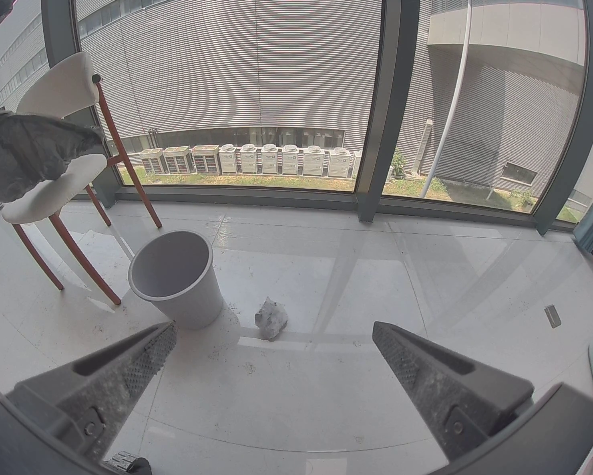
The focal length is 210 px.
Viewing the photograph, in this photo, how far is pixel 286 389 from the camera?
1.529 ft

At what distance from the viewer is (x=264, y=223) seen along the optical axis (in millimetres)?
901

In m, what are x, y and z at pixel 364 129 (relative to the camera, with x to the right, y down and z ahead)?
(0.298, -0.457, 0.810)

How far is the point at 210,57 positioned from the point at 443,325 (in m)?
1.30

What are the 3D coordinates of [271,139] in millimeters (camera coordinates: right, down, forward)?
(-106, -431, 853)

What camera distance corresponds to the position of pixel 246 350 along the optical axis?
53.0cm

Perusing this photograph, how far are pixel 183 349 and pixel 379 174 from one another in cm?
89.2

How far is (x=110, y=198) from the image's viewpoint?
3.073ft

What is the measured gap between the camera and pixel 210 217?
2.998 feet

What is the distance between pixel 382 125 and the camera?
668 mm

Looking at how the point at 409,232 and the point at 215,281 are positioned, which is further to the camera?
the point at 409,232

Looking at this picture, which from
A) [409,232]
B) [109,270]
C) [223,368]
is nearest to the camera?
[223,368]

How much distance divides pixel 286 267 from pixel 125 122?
3.525 feet

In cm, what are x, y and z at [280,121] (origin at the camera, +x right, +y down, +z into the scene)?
(-6.3, -48.9, 80.0)

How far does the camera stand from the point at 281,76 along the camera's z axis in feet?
2.23

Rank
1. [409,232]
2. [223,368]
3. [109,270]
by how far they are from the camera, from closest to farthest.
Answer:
[223,368] < [109,270] < [409,232]

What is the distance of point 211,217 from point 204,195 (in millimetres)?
131

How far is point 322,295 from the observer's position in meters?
0.67

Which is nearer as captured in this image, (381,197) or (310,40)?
(310,40)

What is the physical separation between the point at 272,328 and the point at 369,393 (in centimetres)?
32.1

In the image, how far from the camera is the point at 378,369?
506 mm

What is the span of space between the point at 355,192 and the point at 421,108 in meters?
0.49

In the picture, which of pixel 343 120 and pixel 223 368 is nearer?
pixel 223 368
